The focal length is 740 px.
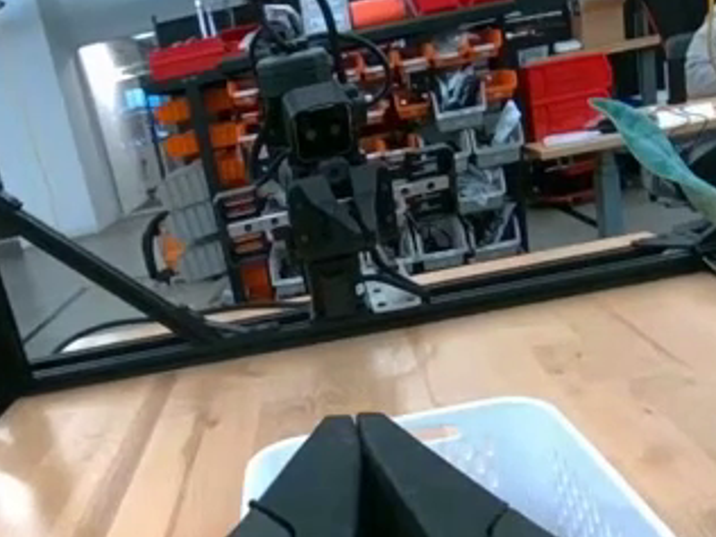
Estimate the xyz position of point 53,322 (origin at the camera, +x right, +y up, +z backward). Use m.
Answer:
(-1.439, -0.254, -3.304)

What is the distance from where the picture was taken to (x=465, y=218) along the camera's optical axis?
7.740ft

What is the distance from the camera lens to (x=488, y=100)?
2.192 m

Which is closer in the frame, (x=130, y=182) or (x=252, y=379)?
(x=252, y=379)

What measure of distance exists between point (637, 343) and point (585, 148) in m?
1.667

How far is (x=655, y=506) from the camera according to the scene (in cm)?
39.8

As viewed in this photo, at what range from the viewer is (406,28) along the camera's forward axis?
7.162 feet

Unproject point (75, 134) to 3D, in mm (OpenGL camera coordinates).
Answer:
(-1911, 901, -4825)

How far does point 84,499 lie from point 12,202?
33.9 cm

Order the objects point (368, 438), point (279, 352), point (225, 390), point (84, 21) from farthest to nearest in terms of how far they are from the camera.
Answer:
point (84, 21) > point (279, 352) > point (225, 390) > point (368, 438)

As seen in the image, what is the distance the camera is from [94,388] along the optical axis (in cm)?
71.9

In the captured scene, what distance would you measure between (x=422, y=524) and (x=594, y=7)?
3969mm

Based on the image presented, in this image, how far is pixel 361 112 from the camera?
590 mm

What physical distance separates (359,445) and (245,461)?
0.450 m

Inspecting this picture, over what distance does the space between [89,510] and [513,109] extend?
1.943 m

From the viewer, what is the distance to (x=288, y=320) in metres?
0.780

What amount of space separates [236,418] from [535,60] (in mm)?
2022

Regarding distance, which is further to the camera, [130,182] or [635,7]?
[130,182]

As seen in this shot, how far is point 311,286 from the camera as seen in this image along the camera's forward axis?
74.4 centimetres

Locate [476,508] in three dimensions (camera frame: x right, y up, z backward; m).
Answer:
(0.012, -0.024, -0.073)

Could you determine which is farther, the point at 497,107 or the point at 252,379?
the point at 497,107

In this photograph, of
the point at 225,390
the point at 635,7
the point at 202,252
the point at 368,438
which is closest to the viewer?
the point at 368,438

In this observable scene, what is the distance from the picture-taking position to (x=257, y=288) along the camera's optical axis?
263.9 cm
